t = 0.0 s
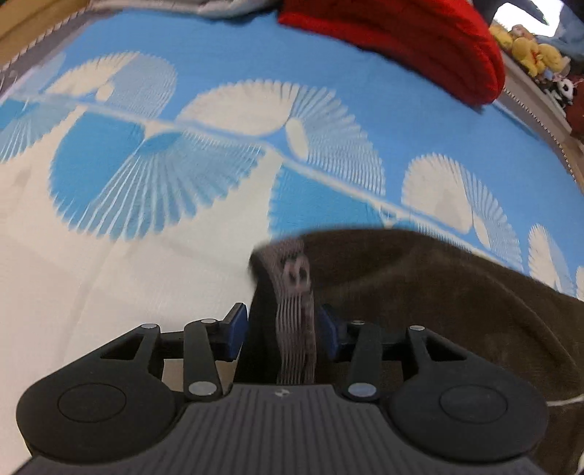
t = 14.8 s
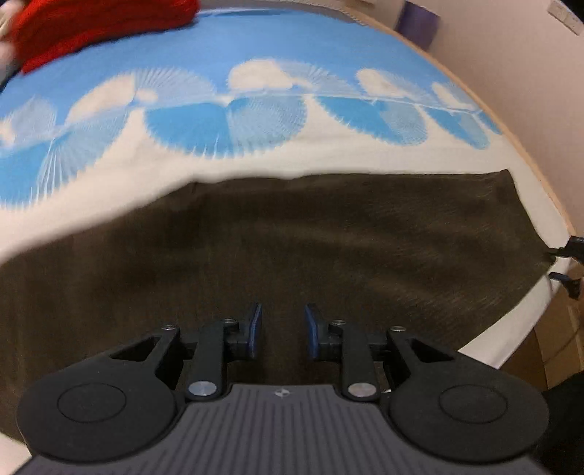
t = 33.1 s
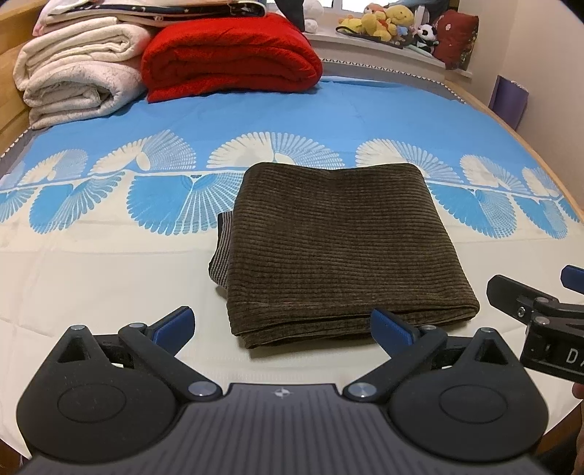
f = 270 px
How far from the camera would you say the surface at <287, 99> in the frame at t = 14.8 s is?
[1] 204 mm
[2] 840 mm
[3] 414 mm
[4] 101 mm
3
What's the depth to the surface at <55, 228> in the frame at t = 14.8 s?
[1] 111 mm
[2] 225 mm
2
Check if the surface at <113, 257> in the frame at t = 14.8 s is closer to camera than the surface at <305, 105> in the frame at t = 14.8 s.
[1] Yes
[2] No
1
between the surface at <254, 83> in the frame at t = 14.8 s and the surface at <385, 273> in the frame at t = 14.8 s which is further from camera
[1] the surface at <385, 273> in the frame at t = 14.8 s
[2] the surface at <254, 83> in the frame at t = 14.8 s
2
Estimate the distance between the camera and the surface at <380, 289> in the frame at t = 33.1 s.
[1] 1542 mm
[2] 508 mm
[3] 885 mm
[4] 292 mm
4
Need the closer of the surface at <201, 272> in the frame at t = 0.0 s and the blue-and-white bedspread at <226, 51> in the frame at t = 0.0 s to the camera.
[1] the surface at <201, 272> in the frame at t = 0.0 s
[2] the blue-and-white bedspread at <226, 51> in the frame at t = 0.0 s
1
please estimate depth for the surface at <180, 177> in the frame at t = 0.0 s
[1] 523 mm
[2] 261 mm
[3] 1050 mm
2
